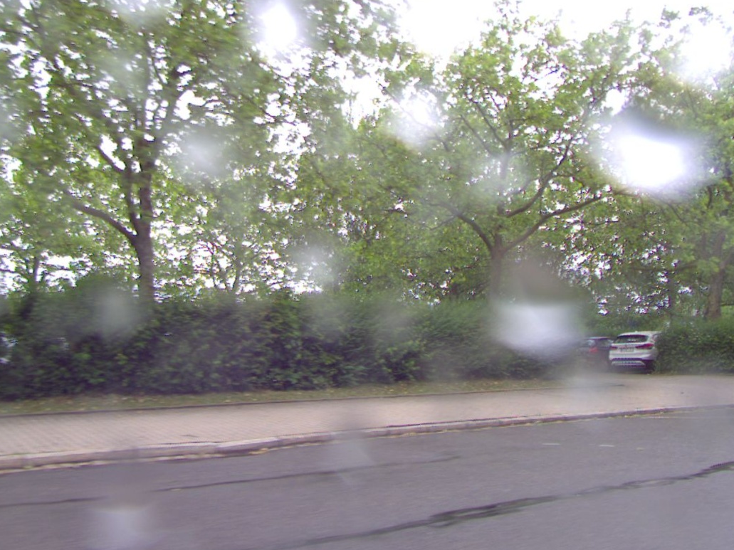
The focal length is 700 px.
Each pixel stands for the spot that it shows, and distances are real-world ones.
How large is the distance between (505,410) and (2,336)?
948 cm

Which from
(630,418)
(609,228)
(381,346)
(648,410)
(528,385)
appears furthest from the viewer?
(609,228)

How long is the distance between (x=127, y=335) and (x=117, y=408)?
6.42 ft

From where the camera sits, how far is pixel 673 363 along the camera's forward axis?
26.7 m

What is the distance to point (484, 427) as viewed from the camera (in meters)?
11.7

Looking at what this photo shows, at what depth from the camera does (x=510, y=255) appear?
33.0 m

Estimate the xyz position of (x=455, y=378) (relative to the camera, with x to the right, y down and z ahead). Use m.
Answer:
(2.17, 2.52, 18.02)

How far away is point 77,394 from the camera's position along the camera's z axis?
40.5 ft

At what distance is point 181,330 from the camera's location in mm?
13583

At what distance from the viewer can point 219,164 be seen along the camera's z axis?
38.9ft

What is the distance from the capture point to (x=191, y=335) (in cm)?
1380

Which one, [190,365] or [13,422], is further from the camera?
[190,365]

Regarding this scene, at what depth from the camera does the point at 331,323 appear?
51.9 feet

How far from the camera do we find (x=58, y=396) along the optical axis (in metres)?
12.1

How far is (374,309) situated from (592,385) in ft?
19.4

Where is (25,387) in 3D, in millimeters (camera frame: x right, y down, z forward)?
(-6315, 1985, 12129)

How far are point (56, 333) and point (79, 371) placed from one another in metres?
0.81

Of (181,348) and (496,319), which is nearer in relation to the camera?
(181,348)

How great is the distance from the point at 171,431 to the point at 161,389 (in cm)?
408

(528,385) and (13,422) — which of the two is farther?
(528,385)

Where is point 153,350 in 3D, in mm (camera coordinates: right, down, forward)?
(-4178, 1406, 13247)

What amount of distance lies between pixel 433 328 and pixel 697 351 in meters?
12.8

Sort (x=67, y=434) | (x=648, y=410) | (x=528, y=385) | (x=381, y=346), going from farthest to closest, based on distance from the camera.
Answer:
(x=528, y=385) > (x=381, y=346) > (x=648, y=410) > (x=67, y=434)
